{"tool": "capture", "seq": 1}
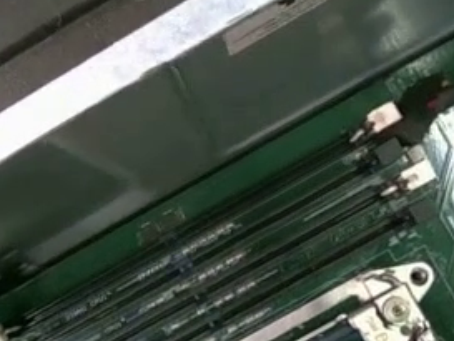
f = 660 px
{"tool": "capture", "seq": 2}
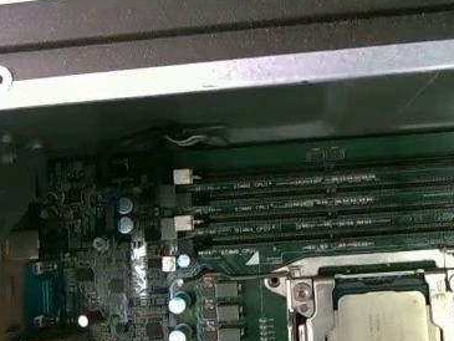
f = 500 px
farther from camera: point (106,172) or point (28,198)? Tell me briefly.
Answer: Point (106,172) is deeper.
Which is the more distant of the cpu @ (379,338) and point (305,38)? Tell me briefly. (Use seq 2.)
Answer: The cpu @ (379,338) is farther.
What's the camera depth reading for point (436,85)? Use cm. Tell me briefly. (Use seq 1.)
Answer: I'd estimate 20.4 centimeters.
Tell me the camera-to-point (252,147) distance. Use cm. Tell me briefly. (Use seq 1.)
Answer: About 22.1 centimeters from the camera.
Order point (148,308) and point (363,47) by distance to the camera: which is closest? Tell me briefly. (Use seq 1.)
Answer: It's point (363,47).
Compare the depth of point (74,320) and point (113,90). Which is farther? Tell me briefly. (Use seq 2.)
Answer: Point (74,320) is deeper.
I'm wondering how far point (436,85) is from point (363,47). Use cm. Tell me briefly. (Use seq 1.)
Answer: That's roughly 3.4 centimeters.
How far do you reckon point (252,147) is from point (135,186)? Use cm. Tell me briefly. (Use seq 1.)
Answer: It's about 4.7 centimeters.
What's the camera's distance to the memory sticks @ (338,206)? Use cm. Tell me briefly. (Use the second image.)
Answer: I'd estimate 22.2 centimeters.
